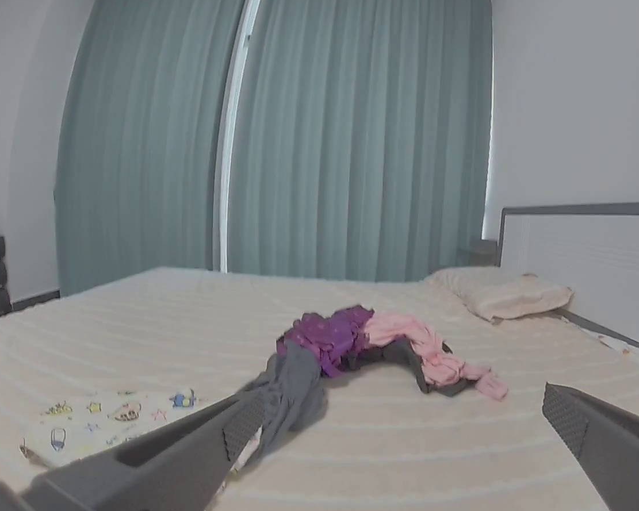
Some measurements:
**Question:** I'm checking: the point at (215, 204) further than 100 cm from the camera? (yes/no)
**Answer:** yes

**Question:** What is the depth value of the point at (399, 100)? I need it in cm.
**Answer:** The z-distance from the camera to the point at (399, 100) is 175.7 cm.

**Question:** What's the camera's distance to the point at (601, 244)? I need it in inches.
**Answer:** The camera sees the point at (601, 244) at a depth of 28.3 in.

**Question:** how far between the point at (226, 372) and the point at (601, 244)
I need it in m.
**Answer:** The point at (601, 244) lies at a distance from the point at (226, 372) of about 1.191 m.

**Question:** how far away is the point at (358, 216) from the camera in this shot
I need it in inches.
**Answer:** The depth of the point at (358, 216) is 75.1 in.

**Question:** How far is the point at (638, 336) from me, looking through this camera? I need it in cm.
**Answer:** The point at (638, 336) sits 52.6 cm from the camera.

